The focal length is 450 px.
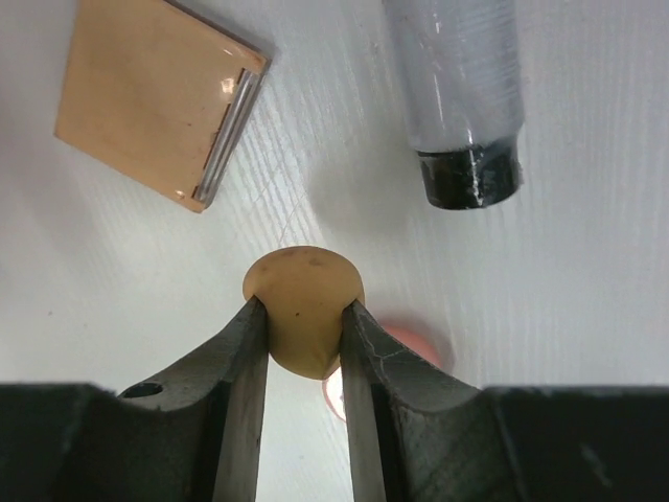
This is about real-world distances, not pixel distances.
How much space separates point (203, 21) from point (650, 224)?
0.569ft

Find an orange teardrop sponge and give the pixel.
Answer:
(303, 298)

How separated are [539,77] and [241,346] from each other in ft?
0.420

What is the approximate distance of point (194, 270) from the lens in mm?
207

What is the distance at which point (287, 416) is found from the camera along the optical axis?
9.61 inches

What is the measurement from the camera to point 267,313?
0.439 ft

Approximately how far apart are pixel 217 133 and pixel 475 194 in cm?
9.3

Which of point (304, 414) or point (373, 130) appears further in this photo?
point (304, 414)

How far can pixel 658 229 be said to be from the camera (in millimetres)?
169

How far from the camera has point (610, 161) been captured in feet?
0.525

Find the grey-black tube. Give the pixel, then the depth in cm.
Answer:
(463, 94), 12.9 cm

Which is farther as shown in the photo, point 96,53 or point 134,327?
point 134,327

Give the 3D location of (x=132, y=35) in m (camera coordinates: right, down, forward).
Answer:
(-0.070, -0.075, 0.152)

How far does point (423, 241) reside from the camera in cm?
18.4

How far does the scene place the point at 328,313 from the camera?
13.4 centimetres

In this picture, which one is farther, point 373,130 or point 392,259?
point 392,259

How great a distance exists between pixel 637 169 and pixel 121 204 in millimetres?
201

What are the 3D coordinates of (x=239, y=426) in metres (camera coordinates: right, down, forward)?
(-0.017, 0.030, 0.077)

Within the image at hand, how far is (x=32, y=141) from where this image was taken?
0.611 ft
